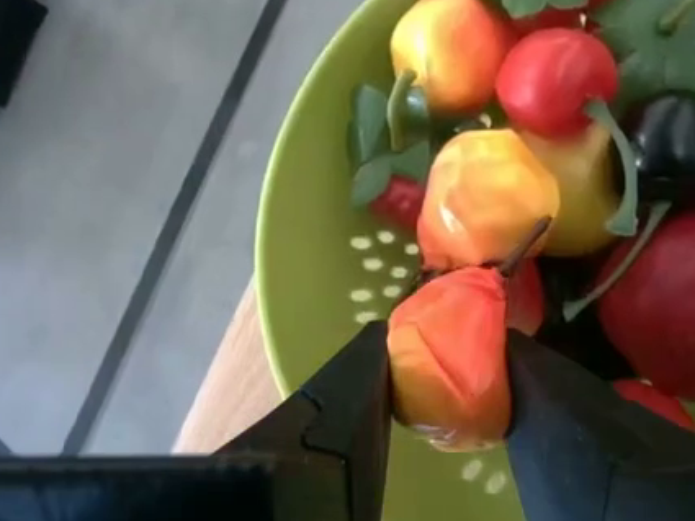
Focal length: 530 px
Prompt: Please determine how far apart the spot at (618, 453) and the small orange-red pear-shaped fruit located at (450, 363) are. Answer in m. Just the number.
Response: 0.034

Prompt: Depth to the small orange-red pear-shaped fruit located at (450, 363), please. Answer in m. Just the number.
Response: 0.088

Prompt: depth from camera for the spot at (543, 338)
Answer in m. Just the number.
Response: 0.124

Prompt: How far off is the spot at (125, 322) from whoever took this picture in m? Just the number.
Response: 1.636

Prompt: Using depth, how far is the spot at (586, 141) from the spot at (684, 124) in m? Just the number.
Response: 0.019

